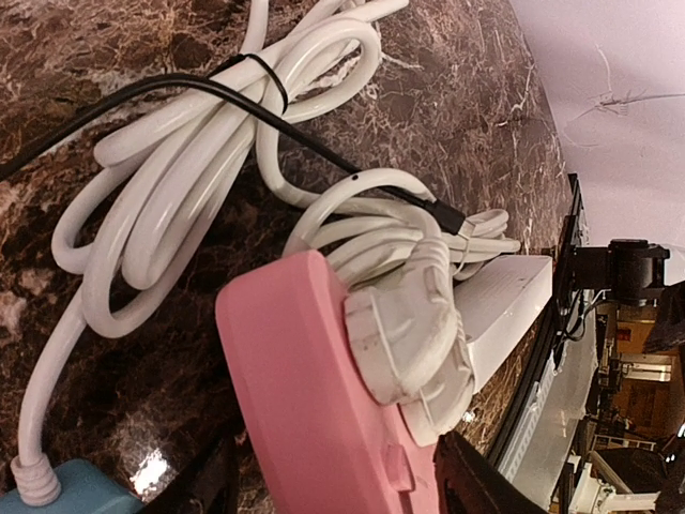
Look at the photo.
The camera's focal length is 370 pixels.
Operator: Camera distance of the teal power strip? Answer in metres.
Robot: About 0.08 m
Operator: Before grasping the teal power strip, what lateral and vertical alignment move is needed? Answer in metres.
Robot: 0.08 m left, 0.01 m down
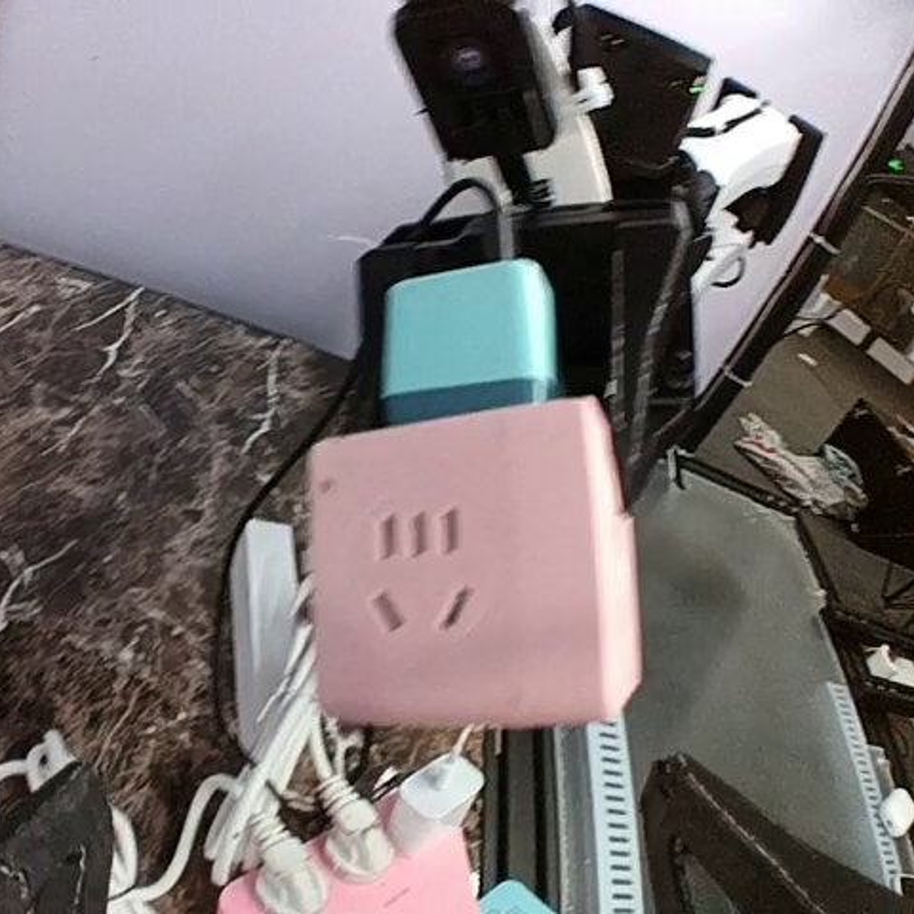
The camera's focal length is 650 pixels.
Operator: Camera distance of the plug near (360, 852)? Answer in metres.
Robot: About 0.28 m
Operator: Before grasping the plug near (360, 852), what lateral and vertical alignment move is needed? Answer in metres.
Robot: 0.01 m left, 0.20 m down
